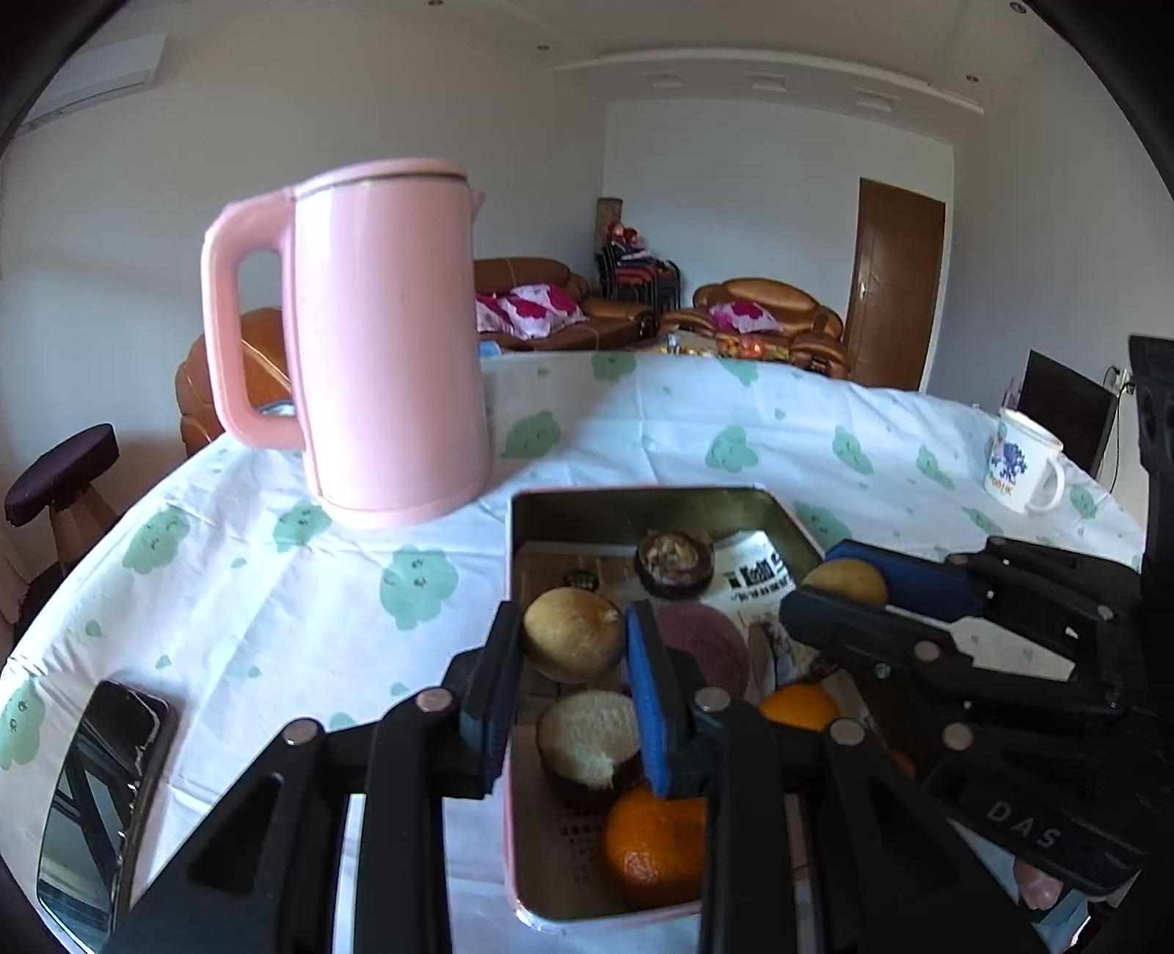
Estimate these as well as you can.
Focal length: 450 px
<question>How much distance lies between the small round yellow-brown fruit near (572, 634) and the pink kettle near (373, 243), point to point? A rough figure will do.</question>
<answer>23 centimetres.</answer>
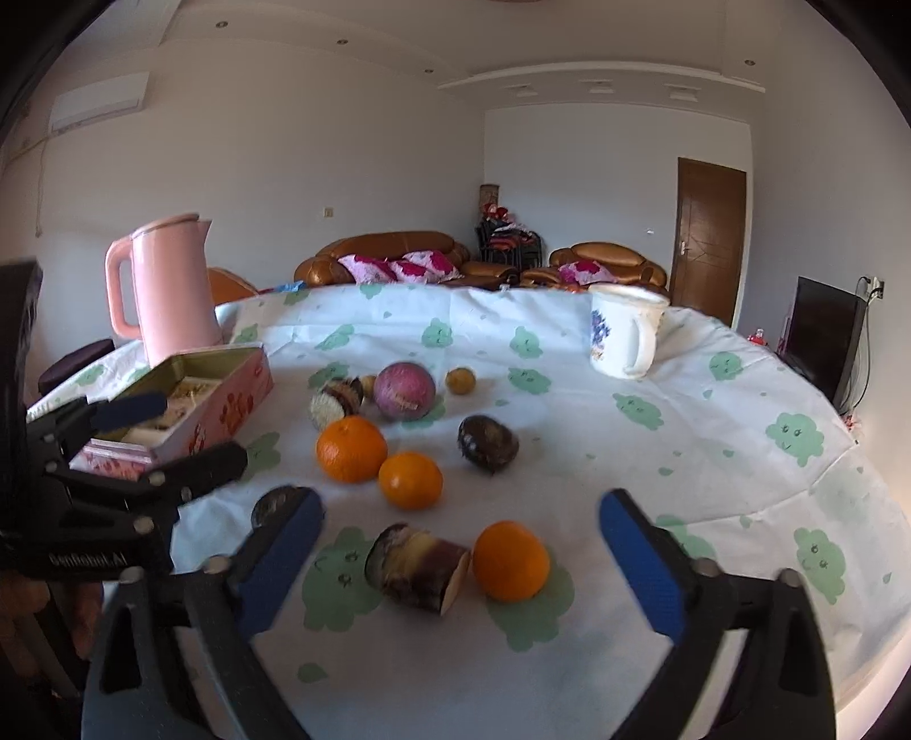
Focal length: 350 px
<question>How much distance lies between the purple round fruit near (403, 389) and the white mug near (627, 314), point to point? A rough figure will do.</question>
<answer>25 centimetres.</answer>
